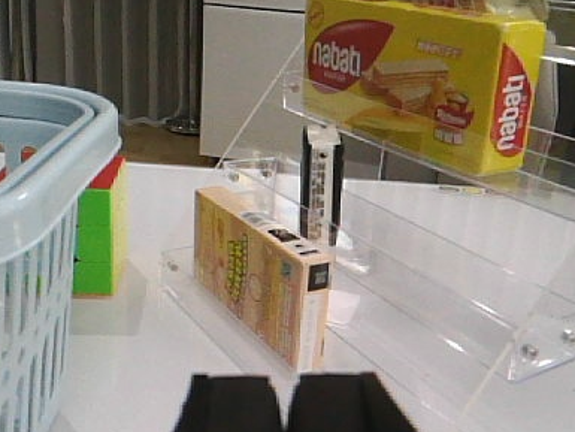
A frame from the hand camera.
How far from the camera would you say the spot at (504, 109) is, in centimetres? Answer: 43 centimetres
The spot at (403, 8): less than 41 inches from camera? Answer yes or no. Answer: yes
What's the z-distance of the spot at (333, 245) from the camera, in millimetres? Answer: 497 millimetres
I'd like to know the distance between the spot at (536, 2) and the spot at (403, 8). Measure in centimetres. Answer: 8 centimetres
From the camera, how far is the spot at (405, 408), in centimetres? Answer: 46 centimetres
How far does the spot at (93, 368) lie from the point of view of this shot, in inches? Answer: 19 inches
